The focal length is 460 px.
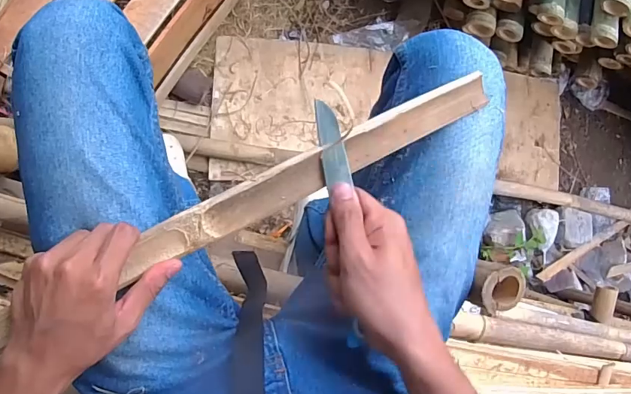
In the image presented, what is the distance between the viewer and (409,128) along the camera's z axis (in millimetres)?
354

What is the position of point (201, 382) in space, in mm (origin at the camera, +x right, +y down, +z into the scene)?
(-94, 155, 356)

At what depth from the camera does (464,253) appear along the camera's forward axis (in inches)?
15.03

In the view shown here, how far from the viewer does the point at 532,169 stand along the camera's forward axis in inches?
55.67

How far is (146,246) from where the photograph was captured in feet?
0.998

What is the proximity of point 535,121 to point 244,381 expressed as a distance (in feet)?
4.583

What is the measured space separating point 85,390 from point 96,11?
0.306 metres

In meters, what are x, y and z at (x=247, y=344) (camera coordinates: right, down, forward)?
(-0.055, 0.120, 0.361)

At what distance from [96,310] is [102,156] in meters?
0.107

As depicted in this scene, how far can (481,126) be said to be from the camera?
376 millimetres

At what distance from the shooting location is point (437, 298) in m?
0.375

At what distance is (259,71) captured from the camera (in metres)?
1.229

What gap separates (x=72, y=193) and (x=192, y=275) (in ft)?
0.379

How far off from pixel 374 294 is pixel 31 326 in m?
0.228

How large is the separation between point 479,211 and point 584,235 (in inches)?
52.41

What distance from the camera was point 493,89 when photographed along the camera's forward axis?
37.9 centimetres

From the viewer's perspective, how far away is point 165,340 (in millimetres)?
336

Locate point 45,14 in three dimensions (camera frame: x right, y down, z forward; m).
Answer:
(-0.202, -0.140, 0.287)
